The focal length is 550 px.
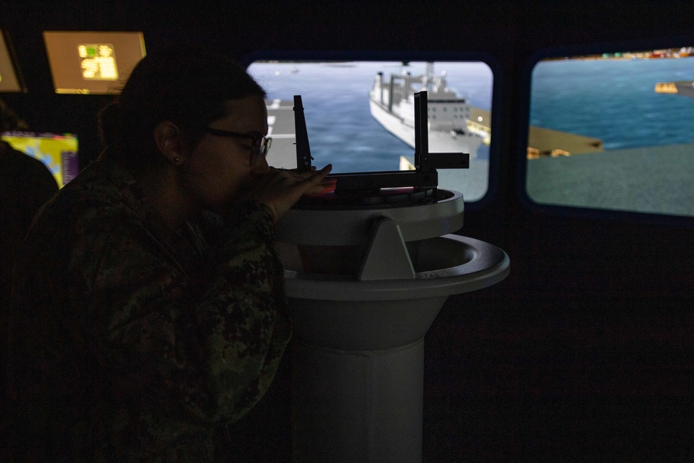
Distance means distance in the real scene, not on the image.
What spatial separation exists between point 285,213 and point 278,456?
4.82ft

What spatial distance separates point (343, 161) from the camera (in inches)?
136

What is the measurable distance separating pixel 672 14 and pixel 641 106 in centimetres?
143

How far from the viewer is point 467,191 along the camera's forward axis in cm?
346

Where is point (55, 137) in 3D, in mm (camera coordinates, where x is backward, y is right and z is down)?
(-3361, -1768, -568)

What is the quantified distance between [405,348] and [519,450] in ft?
4.62

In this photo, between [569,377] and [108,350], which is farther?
[569,377]

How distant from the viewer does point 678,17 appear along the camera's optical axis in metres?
2.94

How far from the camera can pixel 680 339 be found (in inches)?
125

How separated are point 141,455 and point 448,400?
214 centimetres

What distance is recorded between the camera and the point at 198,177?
1.08 metres

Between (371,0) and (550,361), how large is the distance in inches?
91.8

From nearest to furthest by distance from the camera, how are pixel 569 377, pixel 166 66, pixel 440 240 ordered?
pixel 166 66, pixel 440 240, pixel 569 377

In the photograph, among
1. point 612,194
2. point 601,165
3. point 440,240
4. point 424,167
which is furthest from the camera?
point 601,165

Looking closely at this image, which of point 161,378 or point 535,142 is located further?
point 535,142

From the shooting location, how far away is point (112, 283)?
894 millimetres

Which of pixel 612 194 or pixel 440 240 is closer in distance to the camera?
pixel 440 240

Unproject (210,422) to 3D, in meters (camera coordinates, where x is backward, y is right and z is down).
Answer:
(-0.93, -0.23, 0.32)

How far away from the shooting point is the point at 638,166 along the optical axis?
716cm

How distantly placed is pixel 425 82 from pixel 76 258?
2778 millimetres

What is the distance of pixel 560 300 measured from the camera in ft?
11.4

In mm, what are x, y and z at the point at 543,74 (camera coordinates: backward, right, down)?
(-3302, 1175, -941)

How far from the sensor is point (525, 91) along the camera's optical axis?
10.9ft
